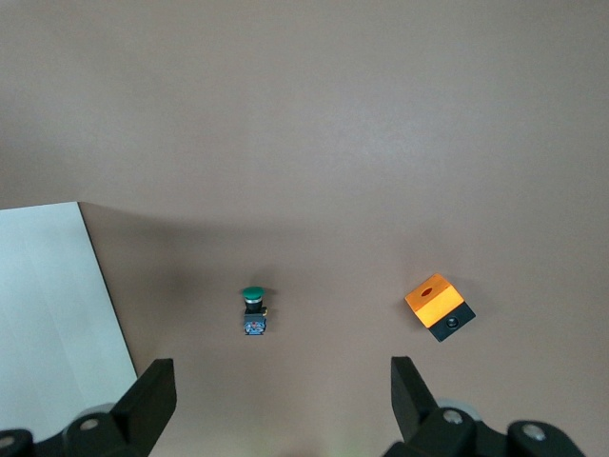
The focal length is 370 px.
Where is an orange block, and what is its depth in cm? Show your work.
Position in the image: (436, 297)
Opposite edges: (415, 313), (452, 285)
Size in pixels = √((452 − 415)² + (313 − 285)²) = 46 px
True size ≈ 7.2 cm
Depth = focal length × true size / size in pixels = 370 × 7.2 / 46 = 57.9 cm
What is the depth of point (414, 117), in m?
0.596
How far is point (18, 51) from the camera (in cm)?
59.8
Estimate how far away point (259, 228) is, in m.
0.636
